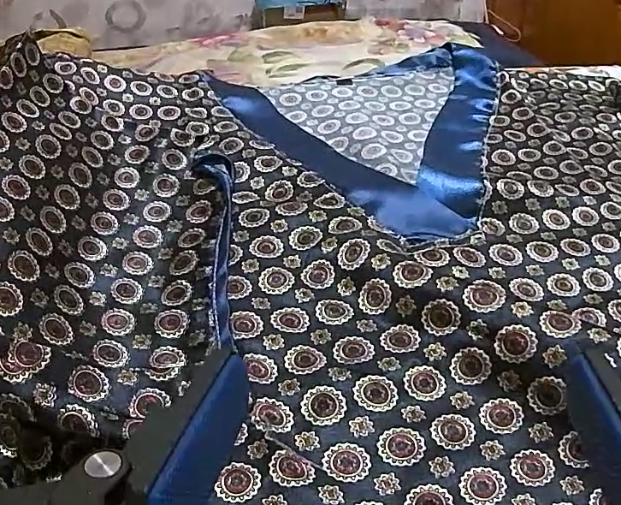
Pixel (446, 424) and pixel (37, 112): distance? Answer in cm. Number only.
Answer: 25.5
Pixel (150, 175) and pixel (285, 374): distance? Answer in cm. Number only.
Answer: 14.8
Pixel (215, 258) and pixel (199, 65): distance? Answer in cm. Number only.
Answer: 101.7
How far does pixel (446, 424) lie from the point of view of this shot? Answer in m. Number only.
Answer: 0.179
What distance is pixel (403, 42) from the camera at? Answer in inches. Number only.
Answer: 49.2
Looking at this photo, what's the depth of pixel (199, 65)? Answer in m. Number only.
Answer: 1.148
